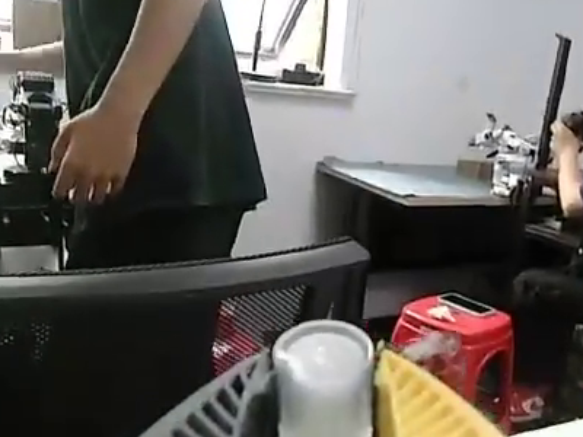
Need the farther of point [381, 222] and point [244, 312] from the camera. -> Comparing point [381, 222] with point [244, 312], the object at greater depth is point [381, 222].
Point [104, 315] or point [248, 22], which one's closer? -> Out of point [248, 22] and point [104, 315], closest to the camera is point [104, 315].
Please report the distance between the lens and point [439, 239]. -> The range from the camera to point [439, 239] is 2.43 m.
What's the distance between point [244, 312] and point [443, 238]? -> The real-world distance between point [244, 312] and point [443, 238] is approximately 2.03 m.
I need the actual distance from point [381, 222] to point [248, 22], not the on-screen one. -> Point [248, 22] lies at a distance from point [381, 222] of about 0.86 m.
